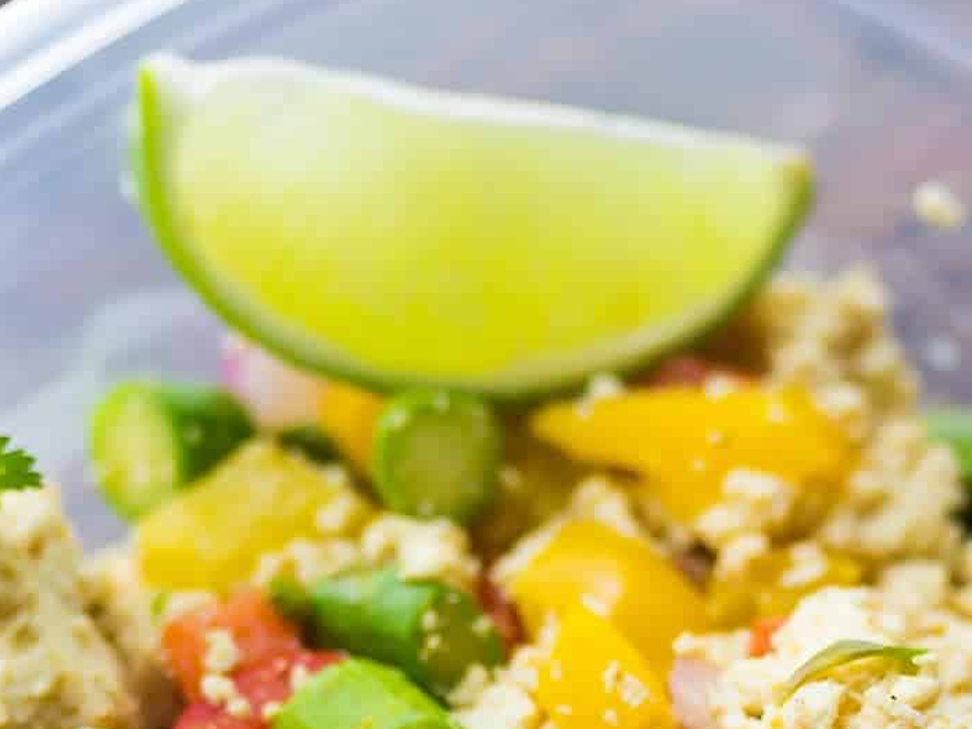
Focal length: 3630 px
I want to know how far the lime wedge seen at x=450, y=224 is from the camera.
30.7 cm
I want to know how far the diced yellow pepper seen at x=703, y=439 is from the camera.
30.6 cm
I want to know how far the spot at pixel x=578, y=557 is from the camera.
29.8 cm
